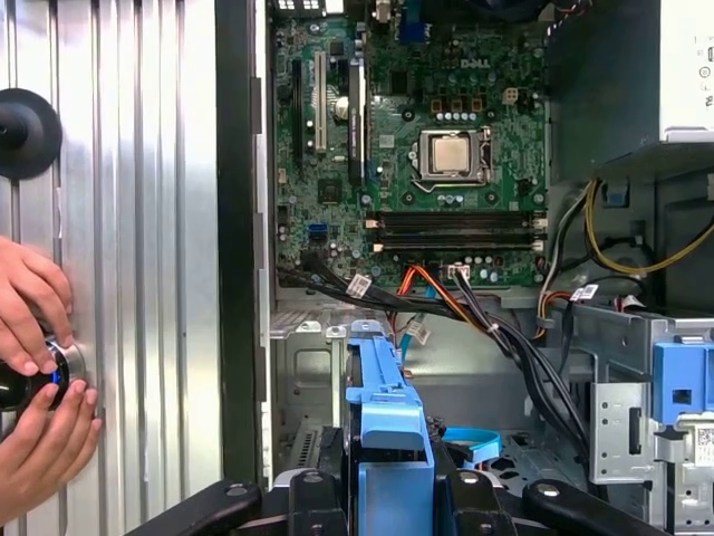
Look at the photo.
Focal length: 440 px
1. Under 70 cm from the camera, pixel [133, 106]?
yep
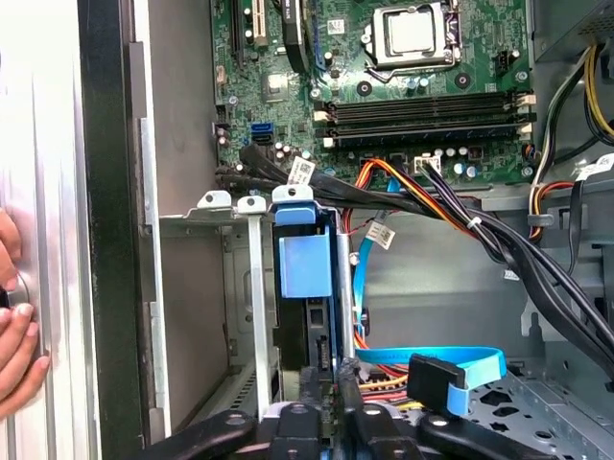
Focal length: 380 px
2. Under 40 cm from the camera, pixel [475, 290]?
yep
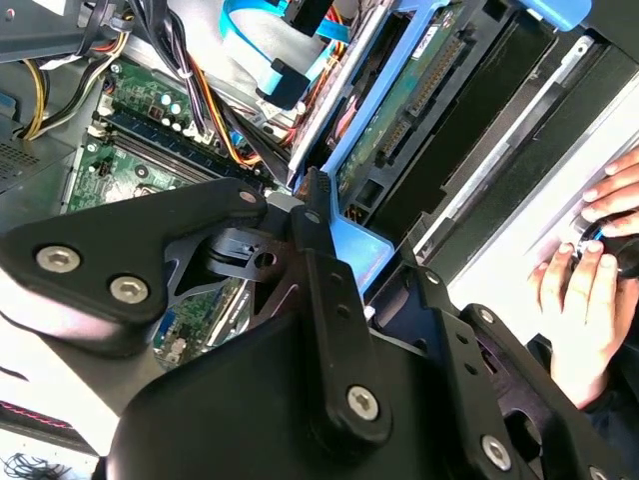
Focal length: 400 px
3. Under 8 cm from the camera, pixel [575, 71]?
nope
